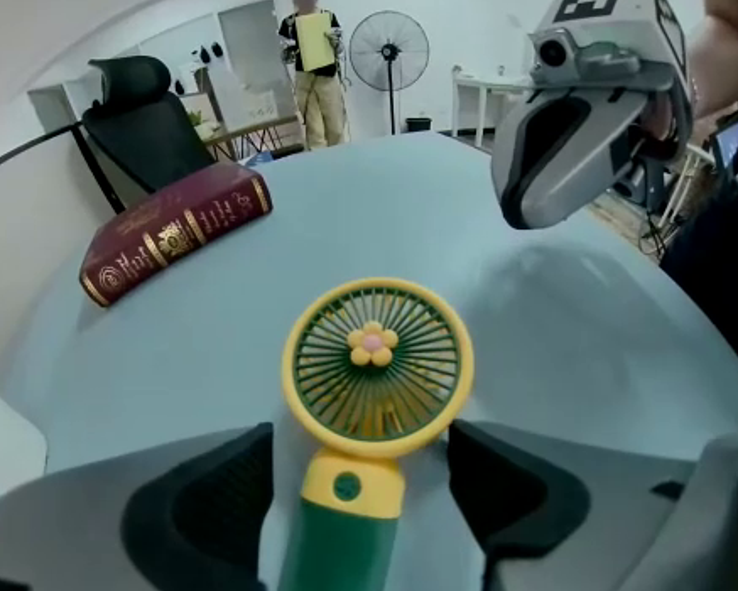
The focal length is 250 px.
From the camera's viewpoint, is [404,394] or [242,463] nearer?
[242,463]

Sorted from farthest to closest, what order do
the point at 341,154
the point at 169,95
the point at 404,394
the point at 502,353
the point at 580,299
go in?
1. the point at 169,95
2. the point at 341,154
3. the point at 580,299
4. the point at 502,353
5. the point at 404,394

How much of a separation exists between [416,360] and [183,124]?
1.13m

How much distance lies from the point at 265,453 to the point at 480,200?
29.6 cm

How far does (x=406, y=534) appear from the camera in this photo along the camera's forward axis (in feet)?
0.27

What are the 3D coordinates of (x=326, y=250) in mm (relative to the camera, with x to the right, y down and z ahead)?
(-37, -39, 219)

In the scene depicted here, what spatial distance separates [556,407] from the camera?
0.11 m

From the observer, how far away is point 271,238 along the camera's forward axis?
0.793 feet

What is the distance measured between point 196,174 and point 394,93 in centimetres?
287.2

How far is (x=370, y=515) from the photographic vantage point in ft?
0.21

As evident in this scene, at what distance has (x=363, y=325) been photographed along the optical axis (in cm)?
9.7

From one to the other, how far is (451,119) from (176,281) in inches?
135.42

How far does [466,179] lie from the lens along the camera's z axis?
0.30 meters

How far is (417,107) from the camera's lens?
2.48m

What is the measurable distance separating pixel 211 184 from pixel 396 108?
9.650 feet

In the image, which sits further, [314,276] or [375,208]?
[375,208]

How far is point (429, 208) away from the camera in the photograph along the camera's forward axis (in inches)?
10.07

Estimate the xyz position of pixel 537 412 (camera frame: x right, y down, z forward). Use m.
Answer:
(0.088, 0.061, 0.112)

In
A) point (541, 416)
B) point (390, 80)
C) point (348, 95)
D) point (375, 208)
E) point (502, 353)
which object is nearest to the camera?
point (541, 416)

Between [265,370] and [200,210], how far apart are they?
192mm

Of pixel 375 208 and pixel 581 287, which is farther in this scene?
pixel 375 208

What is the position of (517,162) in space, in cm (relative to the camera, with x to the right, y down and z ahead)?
(8.6, -7.7, 12.7)

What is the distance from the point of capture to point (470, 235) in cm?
21.9
